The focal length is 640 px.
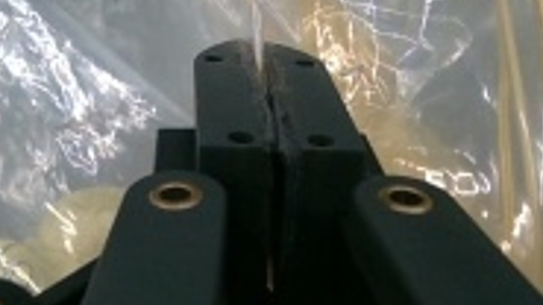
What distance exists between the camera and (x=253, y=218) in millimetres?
84

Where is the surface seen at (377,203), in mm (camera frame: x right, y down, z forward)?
(12, 6, 75)

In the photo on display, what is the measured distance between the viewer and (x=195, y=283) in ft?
0.200

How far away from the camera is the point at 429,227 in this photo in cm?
7.1

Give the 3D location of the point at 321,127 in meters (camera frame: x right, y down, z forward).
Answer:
(0.006, -0.003, 0.086)

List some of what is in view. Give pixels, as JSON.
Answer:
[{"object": "bag", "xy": [19, 19]}]

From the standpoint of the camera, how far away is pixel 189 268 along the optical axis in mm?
63

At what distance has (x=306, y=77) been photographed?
10.4 cm

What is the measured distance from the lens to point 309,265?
0.085m

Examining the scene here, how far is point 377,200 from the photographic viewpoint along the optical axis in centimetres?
7.5

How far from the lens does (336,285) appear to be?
86mm
